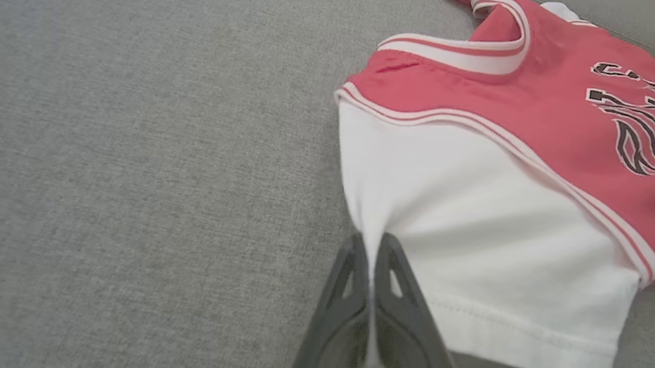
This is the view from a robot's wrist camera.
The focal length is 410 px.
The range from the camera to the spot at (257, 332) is 135 mm.
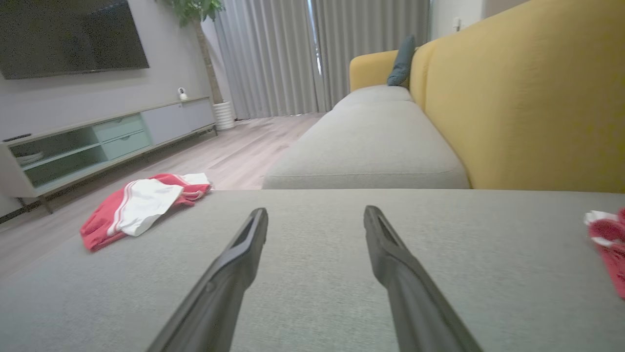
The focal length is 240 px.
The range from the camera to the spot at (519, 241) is 264 mm.
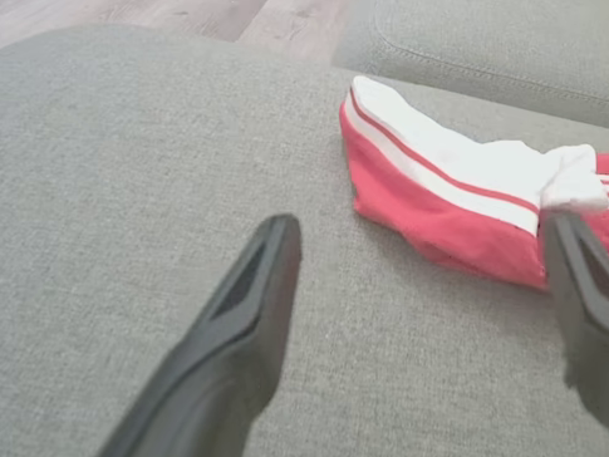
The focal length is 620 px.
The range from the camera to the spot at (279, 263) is 94 mm.
